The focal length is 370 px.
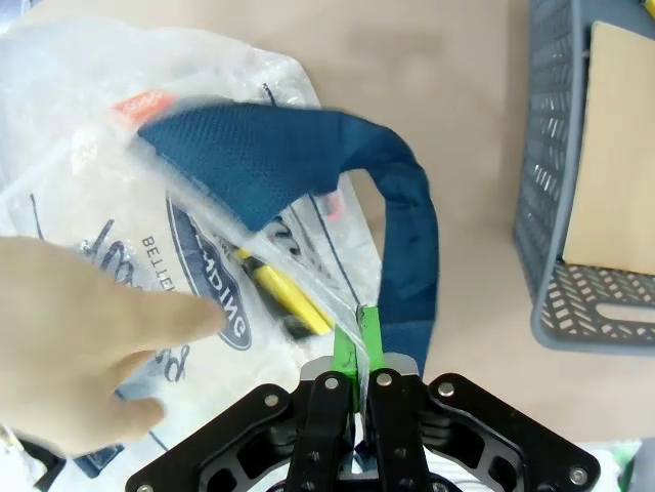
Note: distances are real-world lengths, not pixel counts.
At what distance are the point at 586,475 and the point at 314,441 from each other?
0.215ft

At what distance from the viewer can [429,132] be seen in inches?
11.56

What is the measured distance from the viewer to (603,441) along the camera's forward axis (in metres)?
0.30

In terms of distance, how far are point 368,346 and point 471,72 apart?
254mm

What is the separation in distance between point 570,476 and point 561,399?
333 millimetres

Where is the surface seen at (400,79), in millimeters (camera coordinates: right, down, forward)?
(67, -151, 289)

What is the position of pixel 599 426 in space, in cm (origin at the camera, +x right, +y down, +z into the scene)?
(30.8, 18.8, 30.1)

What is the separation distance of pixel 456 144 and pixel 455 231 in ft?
0.24

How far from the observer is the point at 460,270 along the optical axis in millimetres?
317

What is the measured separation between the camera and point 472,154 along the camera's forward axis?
0.937 ft

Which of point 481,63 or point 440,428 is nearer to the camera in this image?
point 440,428

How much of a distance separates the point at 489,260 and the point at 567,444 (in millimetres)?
254

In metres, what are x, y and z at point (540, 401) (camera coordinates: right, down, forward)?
(0.227, 0.149, 0.321)

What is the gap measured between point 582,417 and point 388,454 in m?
0.38

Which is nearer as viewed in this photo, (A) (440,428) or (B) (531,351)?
(A) (440,428)

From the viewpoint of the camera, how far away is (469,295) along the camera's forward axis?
12.62 inches

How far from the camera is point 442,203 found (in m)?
0.31

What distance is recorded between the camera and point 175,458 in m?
0.08

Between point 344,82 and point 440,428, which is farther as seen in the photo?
point 344,82

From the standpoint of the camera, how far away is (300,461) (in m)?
0.07

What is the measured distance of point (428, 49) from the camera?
0.890 feet
